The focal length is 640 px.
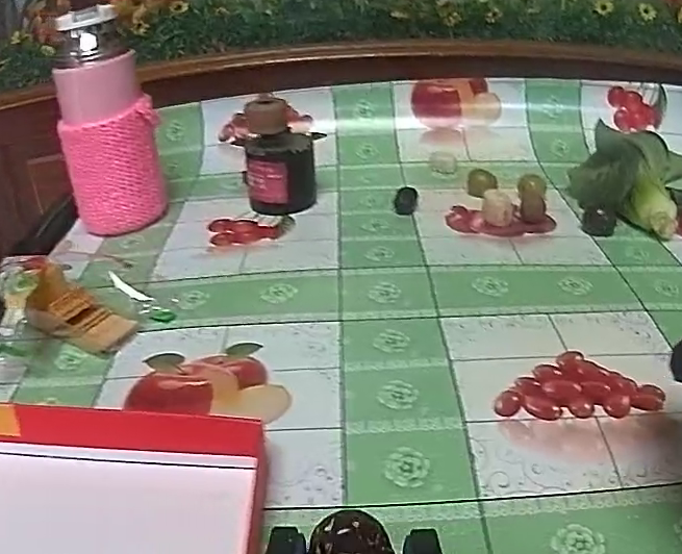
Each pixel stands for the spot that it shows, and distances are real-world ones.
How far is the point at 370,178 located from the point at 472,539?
1.285 ft

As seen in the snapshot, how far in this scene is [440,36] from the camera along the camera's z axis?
1.298 m

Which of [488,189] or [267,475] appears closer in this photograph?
[267,475]

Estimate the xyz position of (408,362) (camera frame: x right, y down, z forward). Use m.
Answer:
(0.036, 0.045, 0.339)

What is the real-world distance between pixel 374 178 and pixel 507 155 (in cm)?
13.7

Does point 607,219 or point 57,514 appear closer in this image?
point 57,514

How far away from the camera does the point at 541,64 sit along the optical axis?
123.2 cm

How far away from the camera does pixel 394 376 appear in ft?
1.081

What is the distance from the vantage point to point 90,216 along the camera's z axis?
1.631 feet

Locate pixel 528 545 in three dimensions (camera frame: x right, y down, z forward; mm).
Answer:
(75, 105, 233)

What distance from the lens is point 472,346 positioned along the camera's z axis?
13.71 inches

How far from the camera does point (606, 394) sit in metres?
0.307

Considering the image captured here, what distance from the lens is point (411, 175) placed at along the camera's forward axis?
22.75 inches

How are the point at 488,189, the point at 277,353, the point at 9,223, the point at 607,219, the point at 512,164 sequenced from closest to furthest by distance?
the point at 277,353 → the point at 607,219 → the point at 488,189 → the point at 512,164 → the point at 9,223

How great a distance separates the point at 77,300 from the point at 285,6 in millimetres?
1086

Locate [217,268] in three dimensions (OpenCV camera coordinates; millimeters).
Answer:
(-86, -7, 442)

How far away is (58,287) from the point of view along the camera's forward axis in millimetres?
391

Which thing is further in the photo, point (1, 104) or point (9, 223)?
point (9, 223)

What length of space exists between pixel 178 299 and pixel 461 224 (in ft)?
0.717

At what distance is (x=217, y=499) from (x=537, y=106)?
0.514 metres

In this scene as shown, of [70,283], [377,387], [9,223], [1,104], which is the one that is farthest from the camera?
[9,223]

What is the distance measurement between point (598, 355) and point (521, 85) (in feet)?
1.201

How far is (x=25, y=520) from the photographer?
241 mm
